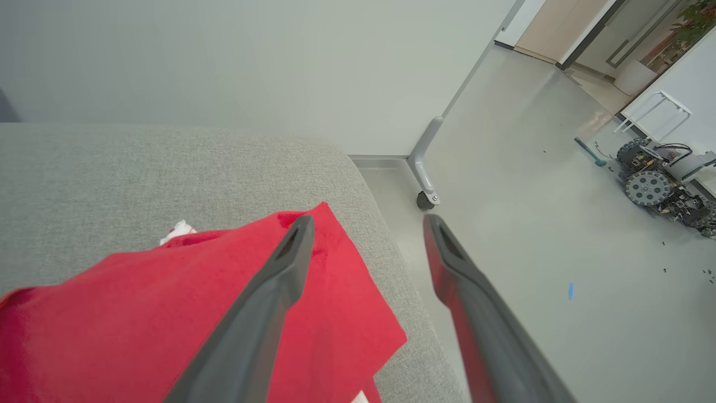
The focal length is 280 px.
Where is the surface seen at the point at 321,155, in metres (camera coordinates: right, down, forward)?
(-0.047, -0.058, 0.361)

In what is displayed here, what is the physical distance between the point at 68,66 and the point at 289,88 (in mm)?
371

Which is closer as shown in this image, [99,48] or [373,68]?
[99,48]

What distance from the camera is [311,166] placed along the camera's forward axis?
1.108 ft

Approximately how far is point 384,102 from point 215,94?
0.398 m

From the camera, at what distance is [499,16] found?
2.078 feet

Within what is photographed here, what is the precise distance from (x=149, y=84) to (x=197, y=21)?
0.152 m

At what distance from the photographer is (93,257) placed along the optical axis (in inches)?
7.44

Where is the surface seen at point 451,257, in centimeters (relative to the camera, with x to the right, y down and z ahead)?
(2.9, 1.8, 8.6)

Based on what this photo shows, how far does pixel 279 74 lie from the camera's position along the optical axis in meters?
0.566

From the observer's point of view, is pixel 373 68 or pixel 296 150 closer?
pixel 296 150

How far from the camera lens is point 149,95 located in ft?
1.662

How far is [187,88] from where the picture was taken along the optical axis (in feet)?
1.713

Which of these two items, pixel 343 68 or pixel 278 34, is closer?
pixel 278 34

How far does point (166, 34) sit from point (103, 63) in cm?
11.8

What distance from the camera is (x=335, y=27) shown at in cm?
53.1

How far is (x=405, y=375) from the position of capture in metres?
0.218
